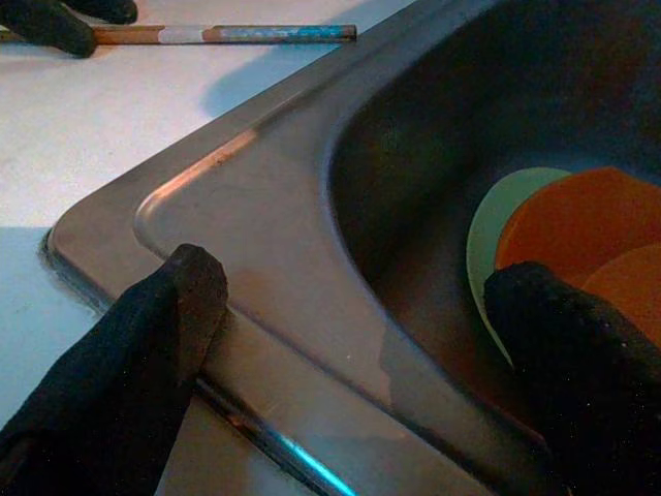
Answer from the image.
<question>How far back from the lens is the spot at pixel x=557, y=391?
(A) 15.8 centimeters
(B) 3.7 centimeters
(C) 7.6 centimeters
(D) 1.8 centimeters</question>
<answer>(C) 7.6 centimeters</answer>
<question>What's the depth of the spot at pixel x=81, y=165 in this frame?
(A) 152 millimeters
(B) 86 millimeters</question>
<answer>(A) 152 millimeters</answer>
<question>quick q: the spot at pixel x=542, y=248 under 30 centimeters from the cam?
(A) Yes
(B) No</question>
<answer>(A) Yes</answer>
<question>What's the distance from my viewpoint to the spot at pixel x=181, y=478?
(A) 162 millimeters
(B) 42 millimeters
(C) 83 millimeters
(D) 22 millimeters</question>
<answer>(C) 83 millimeters</answer>
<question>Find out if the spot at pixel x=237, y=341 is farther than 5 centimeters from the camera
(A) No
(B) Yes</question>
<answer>(B) Yes</answer>
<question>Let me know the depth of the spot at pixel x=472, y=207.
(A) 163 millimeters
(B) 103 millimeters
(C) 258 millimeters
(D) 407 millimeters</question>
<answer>(C) 258 millimeters</answer>
